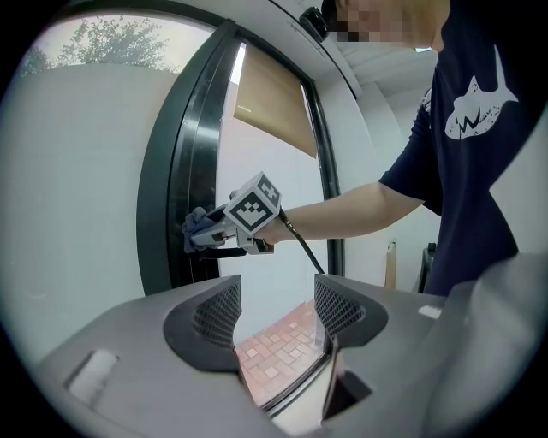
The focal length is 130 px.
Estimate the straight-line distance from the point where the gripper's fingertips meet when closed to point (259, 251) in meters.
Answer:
0.18

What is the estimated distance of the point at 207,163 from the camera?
32.8 centimetres

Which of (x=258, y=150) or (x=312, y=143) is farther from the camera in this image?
(x=312, y=143)

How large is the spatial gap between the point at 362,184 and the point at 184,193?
955mm

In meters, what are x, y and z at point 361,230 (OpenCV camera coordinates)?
(0.175, 0.025, 0.233)

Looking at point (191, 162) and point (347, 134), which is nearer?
point (191, 162)

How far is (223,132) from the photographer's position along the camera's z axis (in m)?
0.38

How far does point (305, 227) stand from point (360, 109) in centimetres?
170.1

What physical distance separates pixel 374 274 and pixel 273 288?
28.11 inches

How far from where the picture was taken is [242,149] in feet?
1.41

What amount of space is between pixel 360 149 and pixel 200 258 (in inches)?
42.58

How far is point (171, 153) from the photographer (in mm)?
235

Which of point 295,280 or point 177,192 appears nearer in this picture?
point 177,192

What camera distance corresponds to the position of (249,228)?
0.21m

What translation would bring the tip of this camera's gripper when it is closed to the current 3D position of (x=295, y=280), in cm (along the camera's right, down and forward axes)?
(8.7, 23.6, 45.2)

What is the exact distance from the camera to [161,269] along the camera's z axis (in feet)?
0.66

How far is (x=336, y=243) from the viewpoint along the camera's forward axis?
82.1 cm

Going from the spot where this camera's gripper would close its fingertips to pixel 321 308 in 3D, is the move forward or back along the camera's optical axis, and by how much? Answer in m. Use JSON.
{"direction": "back", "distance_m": 0.027}

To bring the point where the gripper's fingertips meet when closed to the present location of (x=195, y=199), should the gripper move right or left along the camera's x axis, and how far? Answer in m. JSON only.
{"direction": "left", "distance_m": 0.209}

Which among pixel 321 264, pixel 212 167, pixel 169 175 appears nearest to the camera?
pixel 169 175

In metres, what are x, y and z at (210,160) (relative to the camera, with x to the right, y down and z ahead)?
(-0.190, -0.168, 0.335)

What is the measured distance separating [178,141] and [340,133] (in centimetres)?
103.0

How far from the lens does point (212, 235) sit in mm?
230

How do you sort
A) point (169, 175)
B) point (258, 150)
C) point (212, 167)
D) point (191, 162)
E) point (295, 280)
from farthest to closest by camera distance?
point (295, 280), point (258, 150), point (212, 167), point (191, 162), point (169, 175)

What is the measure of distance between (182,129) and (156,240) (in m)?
0.28

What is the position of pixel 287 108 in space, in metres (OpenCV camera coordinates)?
(0.068, -0.630, 0.606)

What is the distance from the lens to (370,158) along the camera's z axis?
2.350 feet
